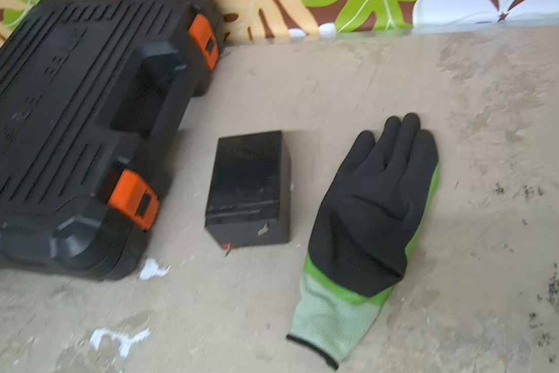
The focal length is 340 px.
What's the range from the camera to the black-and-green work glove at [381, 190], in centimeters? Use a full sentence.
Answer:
The black-and-green work glove at [381, 190] appears at a camera distance of 32.7 centimeters.
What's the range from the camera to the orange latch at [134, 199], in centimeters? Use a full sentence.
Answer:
The orange latch at [134, 199] appears at a camera distance of 33.1 centimeters.
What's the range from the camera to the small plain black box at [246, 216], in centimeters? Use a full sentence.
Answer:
The small plain black box at [246, 216] appears at a camera distance of 30.5 centimeters.
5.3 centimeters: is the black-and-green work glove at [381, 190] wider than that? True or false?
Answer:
true
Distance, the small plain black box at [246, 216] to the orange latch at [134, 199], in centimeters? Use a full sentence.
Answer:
The segment joining the small plain black box at [246, 216] and the orange latch at [134, 199] has a length of 11.7 centimeters.
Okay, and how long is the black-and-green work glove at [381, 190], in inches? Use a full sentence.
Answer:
At full length, the black-and-green work glove at [381, 190] measures close to 9.4 inches.
